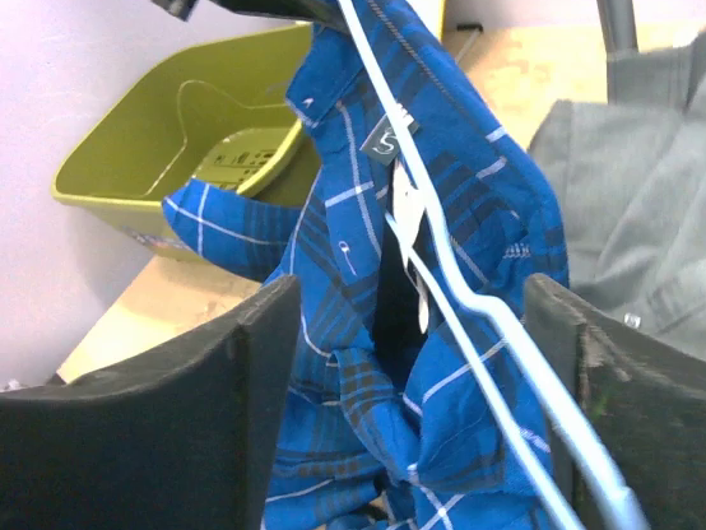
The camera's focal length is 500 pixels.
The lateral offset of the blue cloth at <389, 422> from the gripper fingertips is 1.3 centimeters to the left.
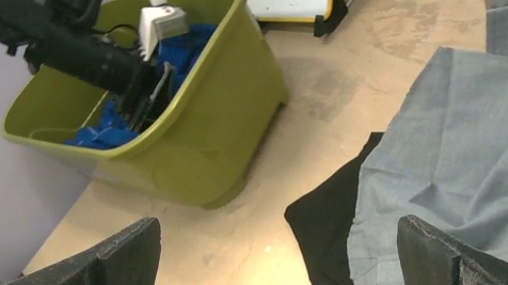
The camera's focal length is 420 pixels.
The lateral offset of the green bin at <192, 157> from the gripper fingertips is 9.5 centimeters to the left.
